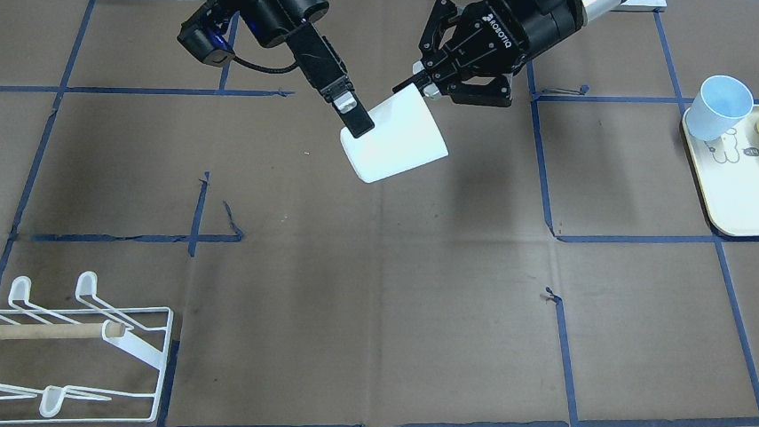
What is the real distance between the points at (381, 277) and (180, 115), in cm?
39.9
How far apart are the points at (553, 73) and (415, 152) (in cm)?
50.3
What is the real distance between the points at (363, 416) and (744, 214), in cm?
60.3
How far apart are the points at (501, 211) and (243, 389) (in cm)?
40.7
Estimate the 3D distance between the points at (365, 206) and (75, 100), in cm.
47.9
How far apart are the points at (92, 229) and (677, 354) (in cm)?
79.2
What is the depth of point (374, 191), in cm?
88.8
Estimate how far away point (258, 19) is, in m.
0.549
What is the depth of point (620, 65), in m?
1.029
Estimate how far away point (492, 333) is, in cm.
79.8
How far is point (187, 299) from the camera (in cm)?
79.9
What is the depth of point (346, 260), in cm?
83.4
